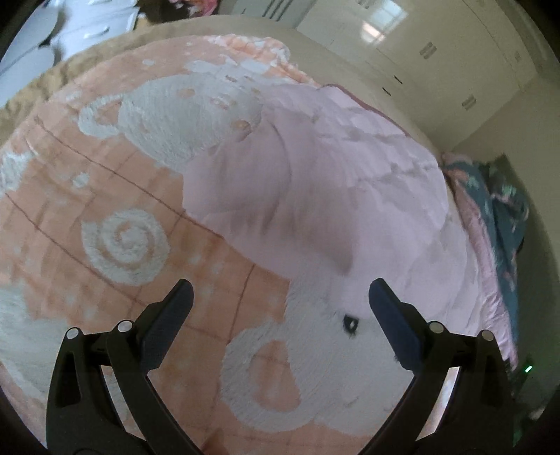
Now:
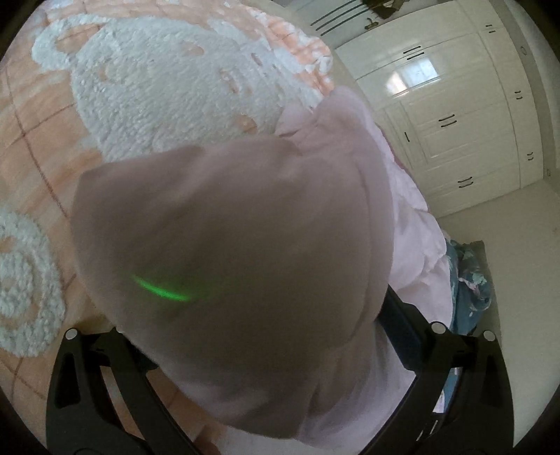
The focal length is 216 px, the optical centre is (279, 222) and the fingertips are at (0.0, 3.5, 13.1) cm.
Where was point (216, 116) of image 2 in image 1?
[222, 128]
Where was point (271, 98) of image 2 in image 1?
[252, 100]
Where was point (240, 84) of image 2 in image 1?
[227, 102]
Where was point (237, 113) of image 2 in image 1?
[233, 120]
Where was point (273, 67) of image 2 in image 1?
[245, 77]
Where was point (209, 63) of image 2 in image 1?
[202, 97]
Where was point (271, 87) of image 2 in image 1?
[249, 93]
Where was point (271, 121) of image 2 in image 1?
[257, 117]
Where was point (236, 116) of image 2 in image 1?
[234, 123]
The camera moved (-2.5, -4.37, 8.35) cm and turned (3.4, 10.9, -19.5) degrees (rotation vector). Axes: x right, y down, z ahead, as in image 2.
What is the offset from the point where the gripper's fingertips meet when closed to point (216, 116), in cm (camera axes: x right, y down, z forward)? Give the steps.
Match in image 1: (222, 128)
Lens distortion: too large to triangulate
Depth ≈ 13.8 cm
Right of the camera ≈ -4.6 cm
Down from the camera ≈ -7.7 cm
Offset = (right, down, depth) - fingertips = (-4.6, -7.7, 13.8) - (0.0, 3.5, 13.1) = (-4.6, -11.2, 0.7) cm
Between the fingers? no
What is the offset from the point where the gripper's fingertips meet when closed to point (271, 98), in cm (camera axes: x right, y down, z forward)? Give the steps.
Match in image 1: (252, 100)
Lens distortion: too large to triangulate
Depth ≈ 20.0 cm
Right of the camera ≈ -0.9 cm
Down from the camera ≈ -13.1 cm
Offset = (right, down, depth) - fingertips = (-0.9, -13.1, 20.0) - (0.0, 3.5, 13.1) = (-0.9, -16.6, 6.9) cm
Between the fingers? no
